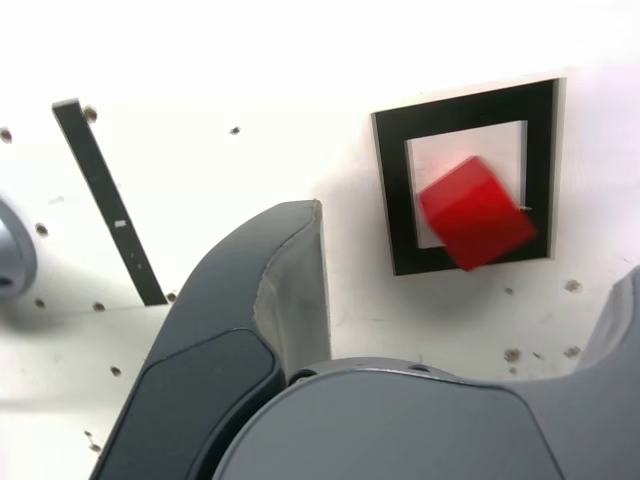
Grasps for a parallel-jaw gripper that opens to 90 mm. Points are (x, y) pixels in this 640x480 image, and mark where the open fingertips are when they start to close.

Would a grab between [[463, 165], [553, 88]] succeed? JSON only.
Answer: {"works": false, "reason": "finger_hits_object"}

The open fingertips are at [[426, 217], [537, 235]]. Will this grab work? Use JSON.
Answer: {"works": false, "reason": "finger_hits_object"}

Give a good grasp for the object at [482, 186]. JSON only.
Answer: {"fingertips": [[420, 235], [516, 174]]}

